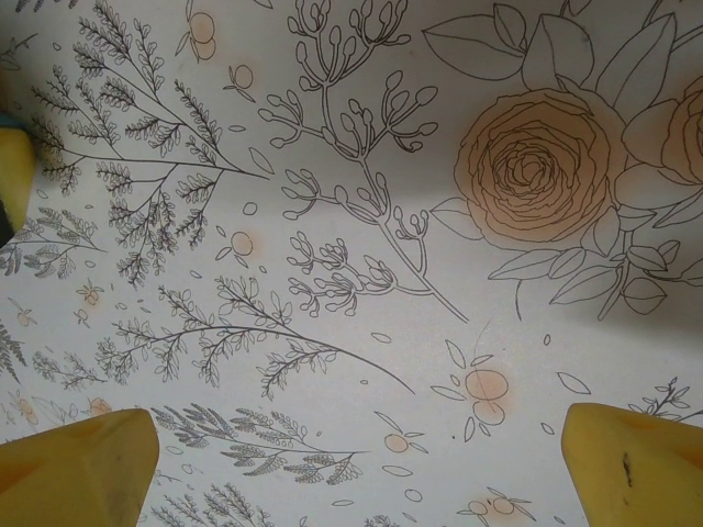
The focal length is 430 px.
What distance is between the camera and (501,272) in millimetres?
119

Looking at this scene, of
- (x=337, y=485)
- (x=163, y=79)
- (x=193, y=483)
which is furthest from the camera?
(x=193, y=483)

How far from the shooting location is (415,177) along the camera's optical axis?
0.121 metres

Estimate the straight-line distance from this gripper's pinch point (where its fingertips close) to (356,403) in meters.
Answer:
0.063

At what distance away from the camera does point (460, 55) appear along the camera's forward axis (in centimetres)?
10.7

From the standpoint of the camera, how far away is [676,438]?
0.073 m

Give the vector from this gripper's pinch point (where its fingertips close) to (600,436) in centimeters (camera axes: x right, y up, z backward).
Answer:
(4.6, 0.2, 1.2)

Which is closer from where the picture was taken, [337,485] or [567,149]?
[567,149]

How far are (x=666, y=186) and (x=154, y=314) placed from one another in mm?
184

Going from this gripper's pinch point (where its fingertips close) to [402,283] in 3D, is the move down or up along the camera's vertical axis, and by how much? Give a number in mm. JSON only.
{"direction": "up", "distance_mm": 29}

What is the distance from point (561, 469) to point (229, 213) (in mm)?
136

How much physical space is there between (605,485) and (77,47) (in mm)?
205

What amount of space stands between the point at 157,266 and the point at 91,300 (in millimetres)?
52

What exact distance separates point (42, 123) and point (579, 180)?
7.86 inches

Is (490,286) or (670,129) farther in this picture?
(490,286)

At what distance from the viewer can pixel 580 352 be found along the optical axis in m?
0.117

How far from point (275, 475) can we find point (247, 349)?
0.061 meters

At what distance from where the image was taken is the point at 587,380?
0.119 meters

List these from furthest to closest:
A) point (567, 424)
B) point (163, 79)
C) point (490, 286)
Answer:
point (163, 79) > point (490, 286) > point (567, 424)

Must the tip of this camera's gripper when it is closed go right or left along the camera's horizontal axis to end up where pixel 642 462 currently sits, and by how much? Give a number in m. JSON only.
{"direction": "right", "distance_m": 0.046}

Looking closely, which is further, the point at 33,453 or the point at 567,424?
the point at 567,424

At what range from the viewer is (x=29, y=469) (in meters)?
0.069

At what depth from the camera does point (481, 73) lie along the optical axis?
0.106 meters

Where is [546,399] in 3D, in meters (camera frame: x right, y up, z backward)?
(0.056, -0.040, -0.125)

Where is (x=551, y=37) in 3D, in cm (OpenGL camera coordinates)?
(4.6, 5.2, -9.8)

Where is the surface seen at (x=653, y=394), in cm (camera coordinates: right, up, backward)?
(8.0, -3.5, -11.3)

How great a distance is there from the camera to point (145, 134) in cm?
15.4
